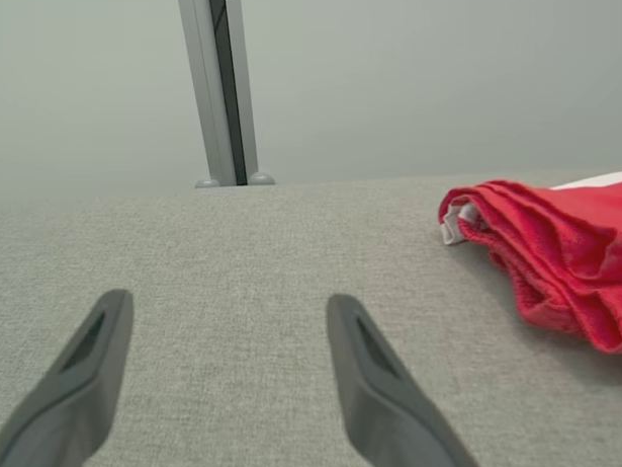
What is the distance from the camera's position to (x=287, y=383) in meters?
0.20

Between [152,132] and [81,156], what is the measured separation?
0.375ft

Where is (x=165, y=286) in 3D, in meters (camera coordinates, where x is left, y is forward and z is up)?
(0.083, 0.267, -0.029)

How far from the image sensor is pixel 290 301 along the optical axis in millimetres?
250

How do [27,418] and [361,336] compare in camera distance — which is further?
[361,336]

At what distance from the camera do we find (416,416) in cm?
7.5

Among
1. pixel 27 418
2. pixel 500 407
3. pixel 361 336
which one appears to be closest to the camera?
pixel 27 418

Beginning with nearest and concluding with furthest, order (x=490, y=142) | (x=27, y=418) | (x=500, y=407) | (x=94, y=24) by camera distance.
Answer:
(x=27, y=418)
(x=500, y=407)
(x=94, y=24)
(x=490, y=142)

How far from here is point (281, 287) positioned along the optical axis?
0.26 metres

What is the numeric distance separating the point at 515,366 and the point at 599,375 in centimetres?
3.1

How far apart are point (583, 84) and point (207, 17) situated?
17.94 inches

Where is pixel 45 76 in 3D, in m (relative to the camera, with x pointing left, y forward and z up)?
(0.351, 0.620, 0.210)

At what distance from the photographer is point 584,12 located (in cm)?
61.0

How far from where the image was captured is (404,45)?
623 mm

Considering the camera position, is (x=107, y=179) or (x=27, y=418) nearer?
(x=27, y=418)

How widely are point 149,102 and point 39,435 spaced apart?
2.095 feet

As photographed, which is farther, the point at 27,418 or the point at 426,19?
the point at 426,19

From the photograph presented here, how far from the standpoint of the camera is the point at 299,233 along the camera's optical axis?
316 millimetres

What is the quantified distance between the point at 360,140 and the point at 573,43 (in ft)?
0.85

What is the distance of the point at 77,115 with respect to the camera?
64.7 cm

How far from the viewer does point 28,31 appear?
0.59 metres

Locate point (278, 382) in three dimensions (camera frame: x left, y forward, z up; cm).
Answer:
(1.4, 20.3, -6.3)

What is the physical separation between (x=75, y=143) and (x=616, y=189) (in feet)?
2.06
